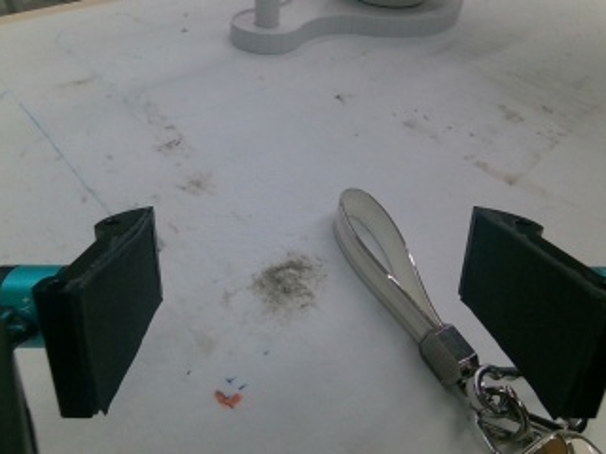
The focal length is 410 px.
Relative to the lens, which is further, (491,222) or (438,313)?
(438,313)

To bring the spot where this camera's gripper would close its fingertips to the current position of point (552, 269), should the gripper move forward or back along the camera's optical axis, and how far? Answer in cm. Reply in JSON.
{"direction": "back", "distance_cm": 3.4}

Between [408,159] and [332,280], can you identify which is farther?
[408,159]

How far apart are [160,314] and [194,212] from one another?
2.27 inches

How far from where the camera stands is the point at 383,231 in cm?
19.3

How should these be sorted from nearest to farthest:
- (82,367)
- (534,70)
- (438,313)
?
(82,367), (438,313), (534,70)

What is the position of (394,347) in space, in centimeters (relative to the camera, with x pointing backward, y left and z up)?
(-16.1, -3.5, -4.6)

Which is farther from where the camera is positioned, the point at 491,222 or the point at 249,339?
the point at 249,339

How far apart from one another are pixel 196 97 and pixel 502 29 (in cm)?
30.2

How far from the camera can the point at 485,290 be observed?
100mm

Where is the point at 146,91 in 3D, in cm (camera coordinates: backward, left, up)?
(-27.0, 10.5, 9.1)

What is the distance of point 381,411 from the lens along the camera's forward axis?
0.144 m

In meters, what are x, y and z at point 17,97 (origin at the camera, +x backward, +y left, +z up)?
(-0.252, 0.184, 0.084)

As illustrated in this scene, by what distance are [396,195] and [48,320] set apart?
7.17 inches

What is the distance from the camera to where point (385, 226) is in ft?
0.639

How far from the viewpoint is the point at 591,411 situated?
76 millimetres

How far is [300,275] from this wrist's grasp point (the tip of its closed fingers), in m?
0.067

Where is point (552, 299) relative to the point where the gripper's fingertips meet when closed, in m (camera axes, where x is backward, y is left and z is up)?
(0.034, -0.045, -0.006)

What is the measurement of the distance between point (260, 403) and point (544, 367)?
0.091 meters

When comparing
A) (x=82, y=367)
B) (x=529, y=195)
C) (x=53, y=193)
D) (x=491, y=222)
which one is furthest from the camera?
(x=529, y=195)

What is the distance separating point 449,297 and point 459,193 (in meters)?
0.071

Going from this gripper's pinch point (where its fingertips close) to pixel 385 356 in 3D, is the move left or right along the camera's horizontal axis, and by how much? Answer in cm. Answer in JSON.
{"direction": "right", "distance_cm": 2.9}

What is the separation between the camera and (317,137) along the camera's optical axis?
9.86 inches

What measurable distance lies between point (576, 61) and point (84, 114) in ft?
1.273

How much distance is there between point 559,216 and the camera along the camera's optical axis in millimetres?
222

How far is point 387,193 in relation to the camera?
0.221 metres

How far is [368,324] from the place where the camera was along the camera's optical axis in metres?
0.167
